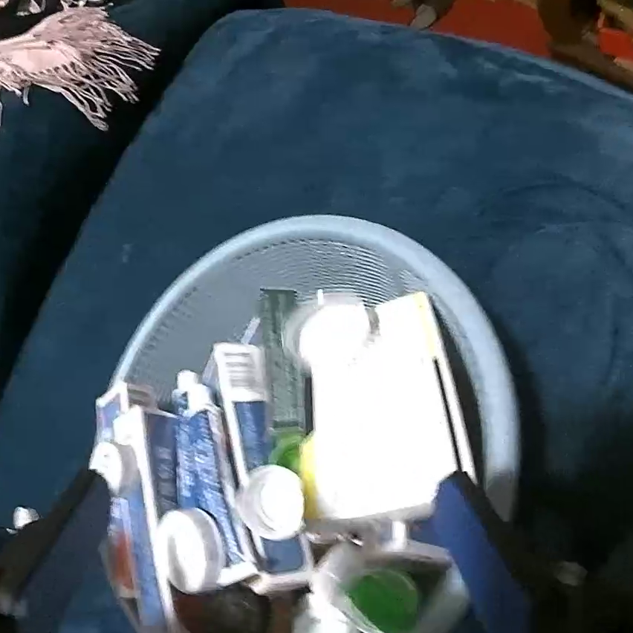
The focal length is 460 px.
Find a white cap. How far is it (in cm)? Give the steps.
Pixel: (271, 504)
Endpoints: (270, 465), (270, 539)
Size in pixels = 539 - 465 = 74 px
Physical size ~ 3.0 cm
Depth = focal length * physical size / size in pixels = 460 * 3.0 / 74 = 18.6 cm
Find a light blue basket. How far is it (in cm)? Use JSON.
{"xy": [308, 255], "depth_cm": 24.6}
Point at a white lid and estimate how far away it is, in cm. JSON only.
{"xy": [189, 530], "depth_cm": 18.8}
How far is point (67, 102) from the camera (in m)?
0.509
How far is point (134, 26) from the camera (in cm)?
52.4
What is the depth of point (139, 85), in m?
0.555
